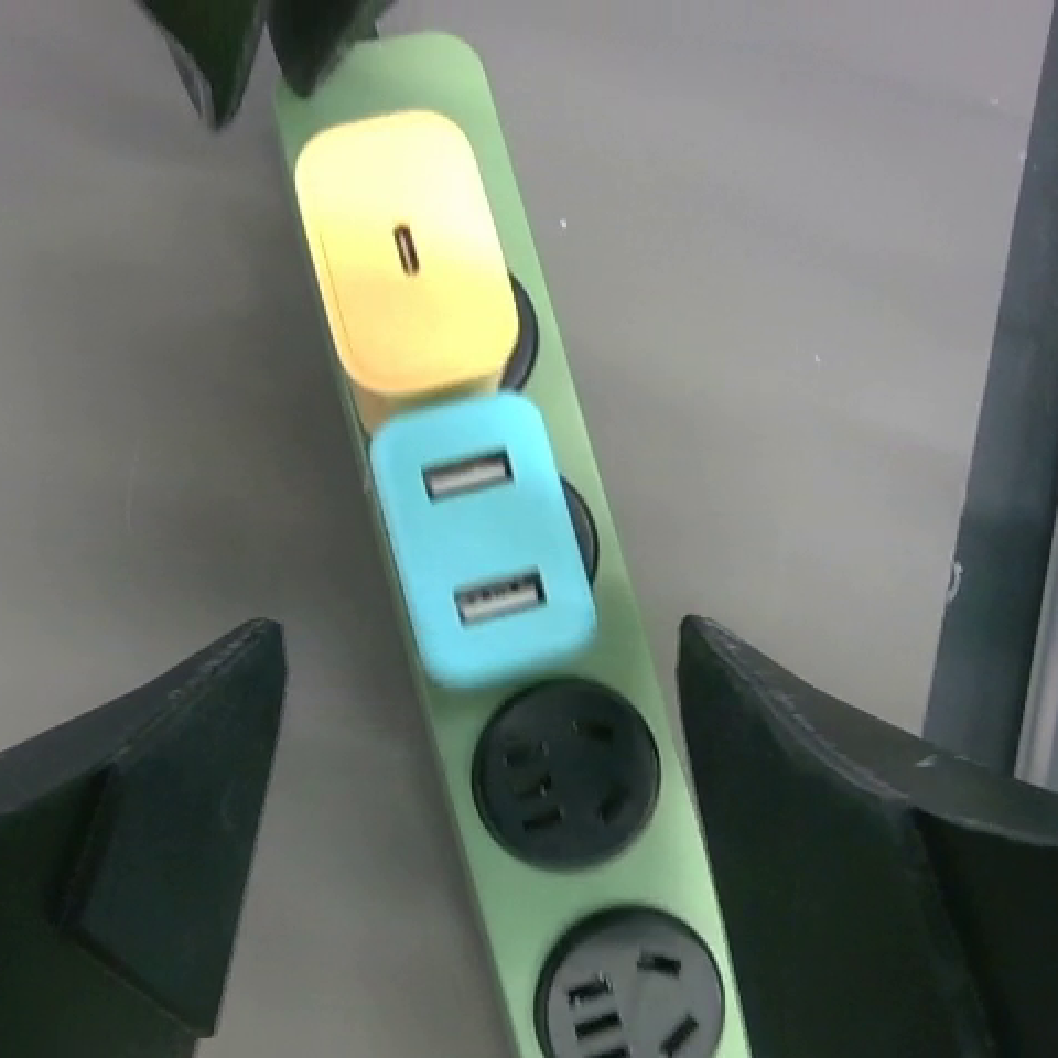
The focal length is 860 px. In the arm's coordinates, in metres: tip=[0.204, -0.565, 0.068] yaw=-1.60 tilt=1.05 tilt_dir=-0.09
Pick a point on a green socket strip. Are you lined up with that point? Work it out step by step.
Green socket strip: pixel (532, 904)
Spot straight below the gripper: (477, 641)
Gap right in the picture ≈ 0.013 m
Gap up in the picture ≈ -0.049 m
Picture right, in the arm's axes = (cos(yaw), sin(yaw)) = (cos(-1.60), sin(-1.60)) = (-0.029, -1.000)
Picture up, in the arm's axes = (-sin(yaw), cos(yaw)) = (1.000, -0.029)
Move = gap right × picture right + gap up × picture up = 0.013 × (-0.029, -1.000) + (-0.049) × (1.000, -0.029) = (-0.049, -0.012) m
Target = tip + move = (0.204, -0.565) + (-0.049, -0.012) = (0.155, -0.577) m
Distance to move = √((-0.049)² + (-0.012)²) = 0.050 m
Lined up (within 0.02 m)? 0.050 ≥ 0.02, so no
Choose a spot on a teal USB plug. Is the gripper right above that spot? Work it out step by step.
Teal USB plug: pixel (488, 560)
Spot straight below the gripper: (477, 641)
Gap right in the picture ≈ -0.001 m
Gap up in the picture ≈ 0.010 m
Picture right, in the arm's axes = (cos(yaw), sin(yaw)) = (cos(-1.60), sin(-1.60)) = (-0.029, -1.000)
Picture up, in the arm's axes = (-sin(yaw), cos(yaw)) = (1.000, -0.029)
Move = gap right × picture right + gap up × picture up = -0.001 × (-0.029, -1.000) + 0.010 × (1.000, -0.029) = (0.010, 0.001) m
Target = tip + move = (0.204, -0.565) + (0.010, 0.001) = (0.214, -0.564) m
Distance to move = √(0.010² + 0.001²) = 0.010 m
Lined up (within 0.02 m)? 0.010 < 0.02, so yes
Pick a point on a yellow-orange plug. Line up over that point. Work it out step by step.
Yellow-orange plug: pixel (395, 208)
Spot straight below the gripper: (477, 641)
Gap right in the picture ≈ -0.016 m
Gap up in the picture ≈ 0.062 m
Picture right, in the arm's axes = (cos(yaw), sin(yaw)) = (cos(-1.60), sin(-1.60)) = (-0.029, -1.000)
Picture up, in the arm's axes = (-sin(yaw), cos(yaw)) = (1.000, -0.029)
Move = gap right × picture right + gap up × picture up = -0.016 × (-0.029, -1.000) + 0.062 × (1.000, -0.029) = (0.062, 0.014) m
Target = tip + move = (0.204, -0.565) + (0.062, 0.014) = (0.266, -0.551) m
Distance to move = √(0.062² + 0.014²) = 0.064 m
Lined up already (within 0.02 m)? 0.064 ≥ 0.02, so no
